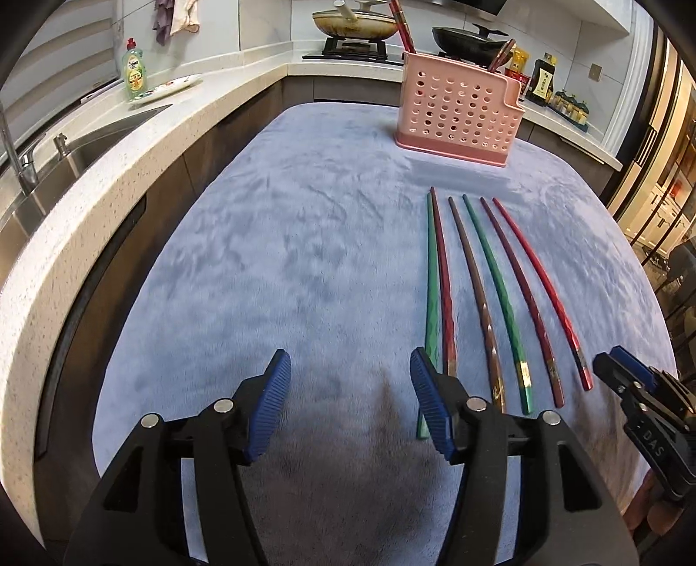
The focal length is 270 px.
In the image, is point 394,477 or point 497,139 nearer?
point 394,477

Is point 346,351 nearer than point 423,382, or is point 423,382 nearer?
point 423,382

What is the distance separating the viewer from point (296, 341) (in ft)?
0.555

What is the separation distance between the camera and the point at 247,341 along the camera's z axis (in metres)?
0.166

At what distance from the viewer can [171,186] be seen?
11.10 inches

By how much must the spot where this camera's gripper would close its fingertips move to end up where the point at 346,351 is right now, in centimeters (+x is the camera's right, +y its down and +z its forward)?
(-0.2, 0.9, 3.7)

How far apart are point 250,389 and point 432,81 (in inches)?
14.60

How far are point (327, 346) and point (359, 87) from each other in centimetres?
74.6

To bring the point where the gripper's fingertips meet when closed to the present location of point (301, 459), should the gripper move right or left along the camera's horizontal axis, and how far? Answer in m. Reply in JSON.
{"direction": "left", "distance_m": 0.027}

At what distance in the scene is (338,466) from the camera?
0.124 metres

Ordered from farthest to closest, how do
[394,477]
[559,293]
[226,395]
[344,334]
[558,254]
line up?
[558,254]
[559,293]
[344,334]
[226,395]
[394,477]

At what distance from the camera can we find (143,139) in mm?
223

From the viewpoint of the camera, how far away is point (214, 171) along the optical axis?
0.387 metres

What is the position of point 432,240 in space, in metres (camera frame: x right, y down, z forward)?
(0.075, -0.037, 0.229)

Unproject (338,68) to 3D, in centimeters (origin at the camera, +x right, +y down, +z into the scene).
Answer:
(-2.9, -58.7, 56.1)

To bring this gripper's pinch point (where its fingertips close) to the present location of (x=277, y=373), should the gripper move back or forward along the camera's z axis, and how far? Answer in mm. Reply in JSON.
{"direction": "back", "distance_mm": 32}

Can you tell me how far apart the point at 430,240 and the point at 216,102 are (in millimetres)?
377

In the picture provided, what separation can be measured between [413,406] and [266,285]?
0.133 metres

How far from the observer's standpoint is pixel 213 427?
63 millimetres

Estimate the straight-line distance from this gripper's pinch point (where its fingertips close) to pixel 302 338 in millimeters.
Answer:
50

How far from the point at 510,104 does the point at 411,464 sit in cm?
46.9

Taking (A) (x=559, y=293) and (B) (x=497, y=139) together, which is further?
(B) (x=497, y=139)

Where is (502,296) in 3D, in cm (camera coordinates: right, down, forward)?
(12.7, 1.1, 19.5)

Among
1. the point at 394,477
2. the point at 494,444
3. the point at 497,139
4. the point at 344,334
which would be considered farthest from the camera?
the point at 497,139

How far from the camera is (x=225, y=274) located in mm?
197

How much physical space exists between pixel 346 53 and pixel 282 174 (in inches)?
30.19

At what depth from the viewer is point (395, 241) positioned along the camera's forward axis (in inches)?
8.98
